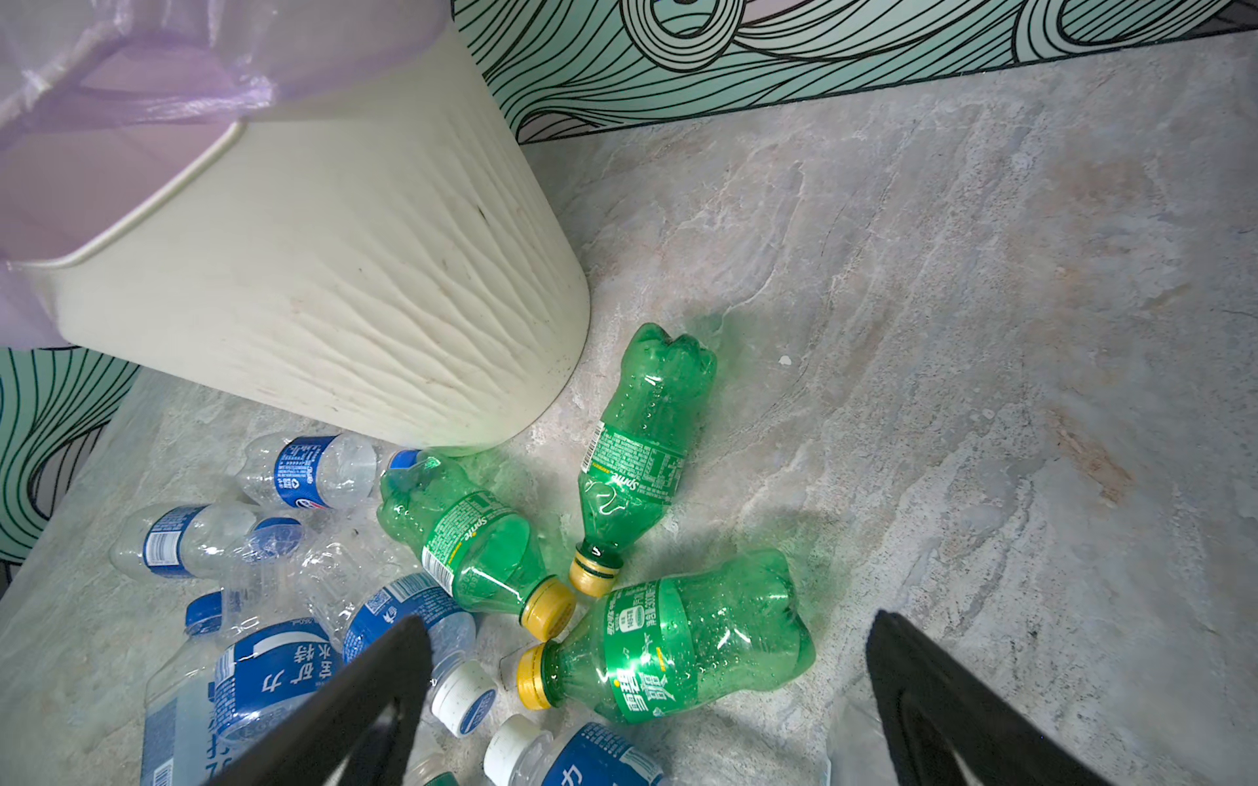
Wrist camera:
Input: Would the left-right distance between the green bottle seen at 683,640 and the blue label seen at 299,456 start shrinking if the green bottle seen at 683,640 rolled toward the left of the picture?
Output: yes
Input: To grab the blue label seen at 299,456 from the side while staying clear of the yellow cap seen at 552,601, approach from its left or right side, camera's view?
Output: left
